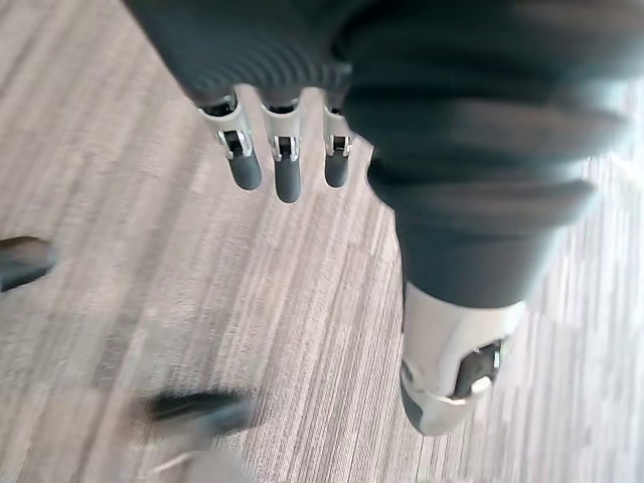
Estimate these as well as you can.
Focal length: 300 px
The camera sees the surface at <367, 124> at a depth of 65mm.
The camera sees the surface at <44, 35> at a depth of 475mm.
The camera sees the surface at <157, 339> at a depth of 524mm.
